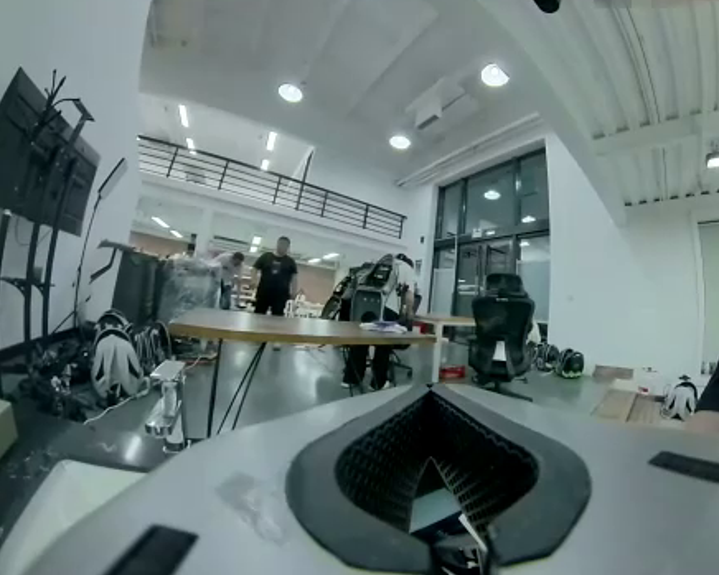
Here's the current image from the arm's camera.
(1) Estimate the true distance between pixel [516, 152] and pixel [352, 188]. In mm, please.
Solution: 4358
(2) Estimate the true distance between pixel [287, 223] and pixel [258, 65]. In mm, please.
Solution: 3618
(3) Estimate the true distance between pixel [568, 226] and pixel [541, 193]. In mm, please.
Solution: 1236
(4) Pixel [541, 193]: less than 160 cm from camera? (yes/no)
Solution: no
